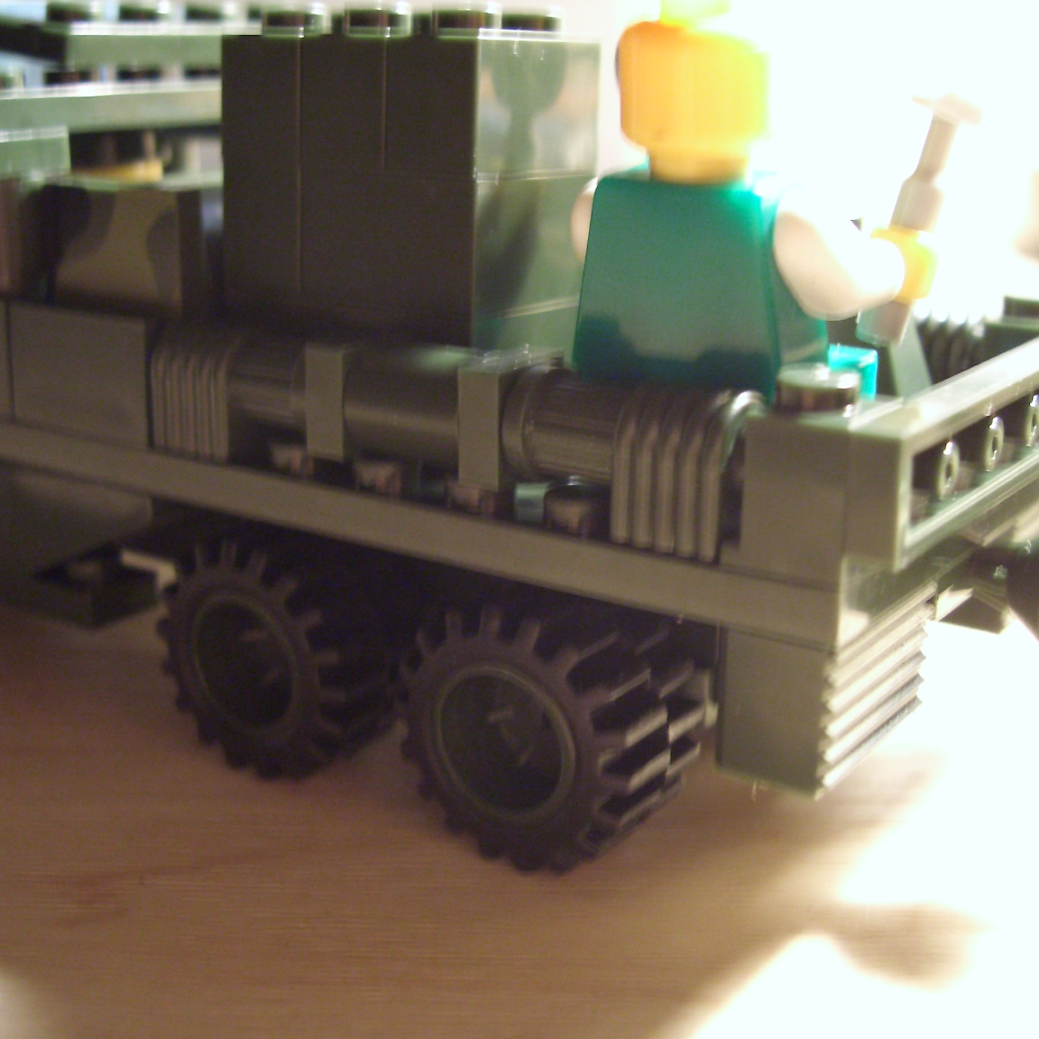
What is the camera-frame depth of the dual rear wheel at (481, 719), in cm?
12.2
